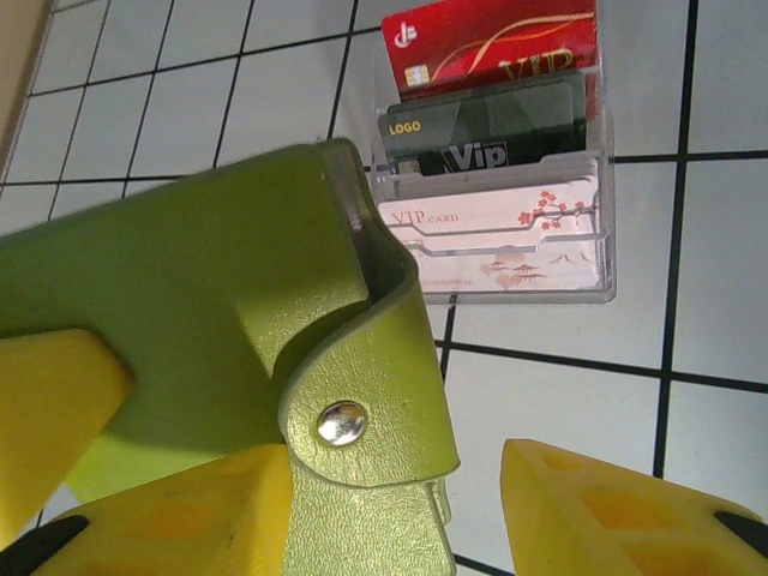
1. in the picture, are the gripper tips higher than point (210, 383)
No
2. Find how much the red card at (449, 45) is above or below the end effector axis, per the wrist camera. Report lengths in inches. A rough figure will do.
Up by 3 inches
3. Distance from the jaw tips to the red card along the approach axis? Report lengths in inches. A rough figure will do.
Roughly 6 inches
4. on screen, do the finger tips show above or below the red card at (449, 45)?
Below
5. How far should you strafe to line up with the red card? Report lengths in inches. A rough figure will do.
Right by 1 inch
